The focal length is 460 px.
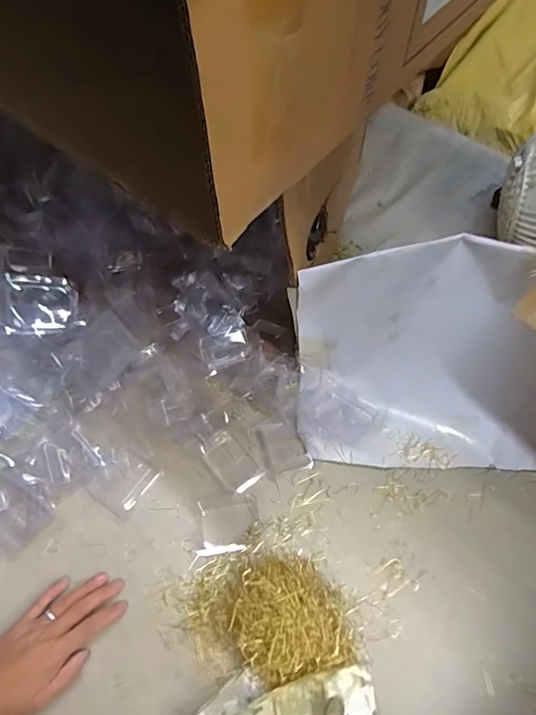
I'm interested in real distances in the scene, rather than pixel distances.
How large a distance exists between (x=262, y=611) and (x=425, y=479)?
0.892 ft

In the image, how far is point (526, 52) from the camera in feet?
3.633

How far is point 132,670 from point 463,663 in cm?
36.6

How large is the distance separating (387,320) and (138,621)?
0.469m

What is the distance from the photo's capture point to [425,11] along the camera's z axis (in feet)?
1.296

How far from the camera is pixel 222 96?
26.8 centimetres

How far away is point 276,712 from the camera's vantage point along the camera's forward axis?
397mm

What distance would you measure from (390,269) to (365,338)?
106mm

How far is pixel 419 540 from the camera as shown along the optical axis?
551 millimetres

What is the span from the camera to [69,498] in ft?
1.919

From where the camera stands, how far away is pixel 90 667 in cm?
48.9

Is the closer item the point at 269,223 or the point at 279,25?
the point at 279,25

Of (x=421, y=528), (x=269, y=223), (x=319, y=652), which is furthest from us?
(x=269, y=223)

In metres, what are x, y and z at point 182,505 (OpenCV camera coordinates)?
(-0.106, 0.186, 0.575)

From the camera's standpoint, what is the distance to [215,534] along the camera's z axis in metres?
0.557

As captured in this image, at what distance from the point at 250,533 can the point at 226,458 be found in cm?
10.9

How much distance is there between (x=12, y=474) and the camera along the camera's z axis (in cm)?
57.2

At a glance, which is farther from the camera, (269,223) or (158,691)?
(269,223)

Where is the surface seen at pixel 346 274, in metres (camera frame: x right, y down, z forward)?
(0.093, -0.096, 0.547)

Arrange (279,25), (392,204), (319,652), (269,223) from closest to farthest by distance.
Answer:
(279,25) < (319,652) < (269,223) < (392,204)

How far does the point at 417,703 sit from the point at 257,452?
338mm

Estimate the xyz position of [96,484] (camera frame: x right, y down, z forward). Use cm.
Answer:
(-21.7, 16.4, 59.3)

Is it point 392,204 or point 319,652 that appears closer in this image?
point 319,652
